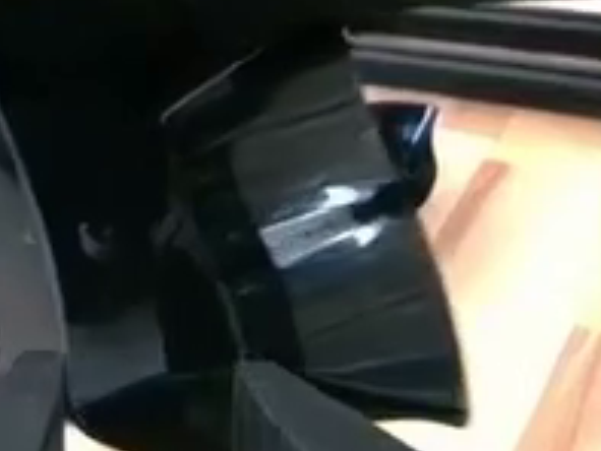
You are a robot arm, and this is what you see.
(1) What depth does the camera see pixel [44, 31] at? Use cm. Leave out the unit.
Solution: 15.7
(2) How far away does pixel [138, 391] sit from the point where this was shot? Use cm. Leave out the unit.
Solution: 15.5
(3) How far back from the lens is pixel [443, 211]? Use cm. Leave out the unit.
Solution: 53.5
